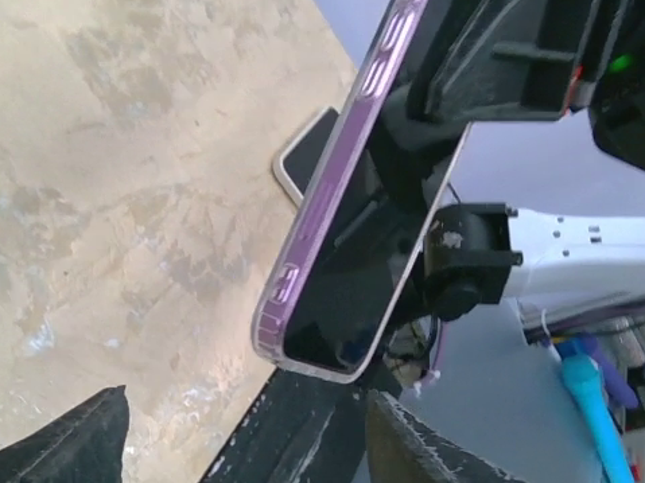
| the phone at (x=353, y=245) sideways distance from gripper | Right: 3.1 cm. |
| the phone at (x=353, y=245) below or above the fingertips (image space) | Above. |
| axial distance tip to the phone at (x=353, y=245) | 5.0 cm. |
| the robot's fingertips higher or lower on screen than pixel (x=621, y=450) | Higher. |
